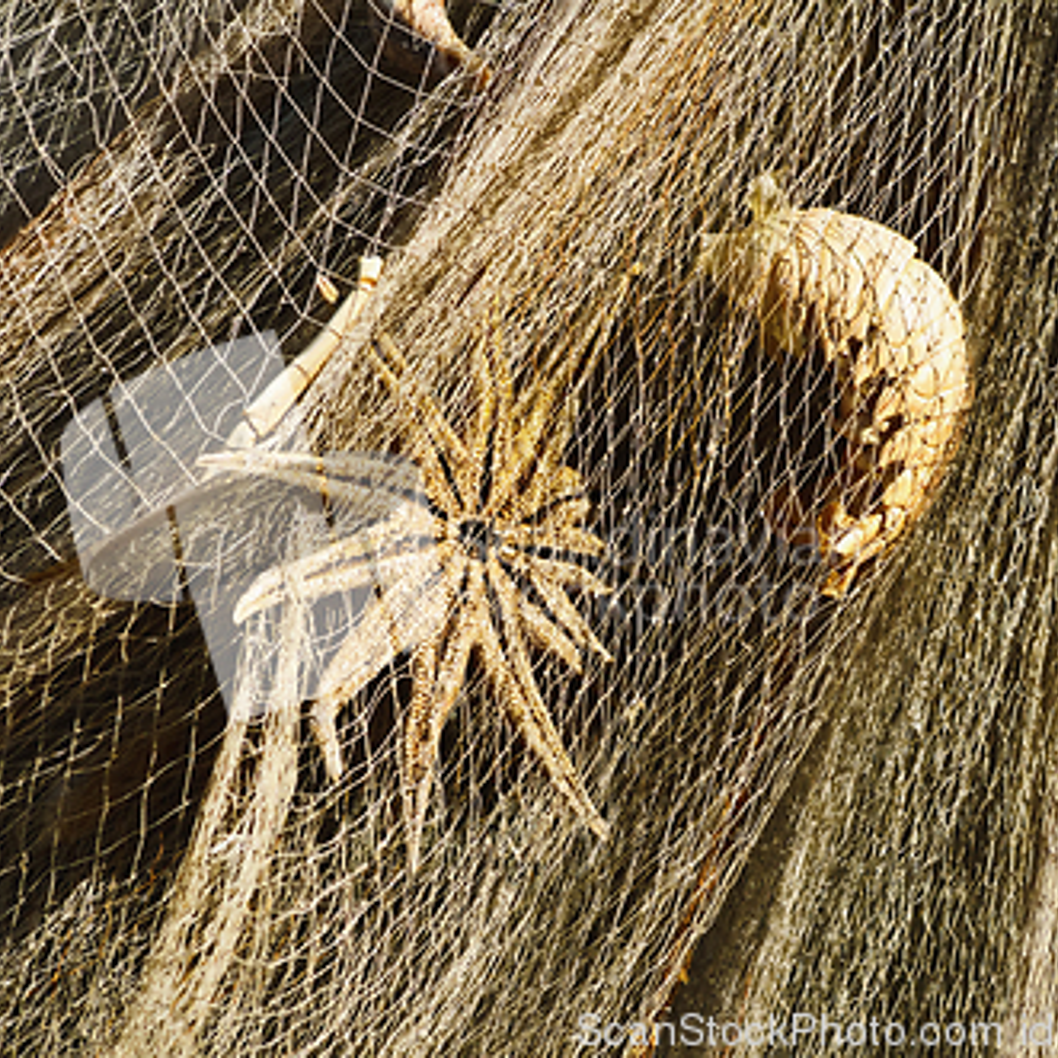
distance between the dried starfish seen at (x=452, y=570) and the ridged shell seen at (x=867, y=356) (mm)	180
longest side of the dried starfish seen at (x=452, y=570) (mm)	198
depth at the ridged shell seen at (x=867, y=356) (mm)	590
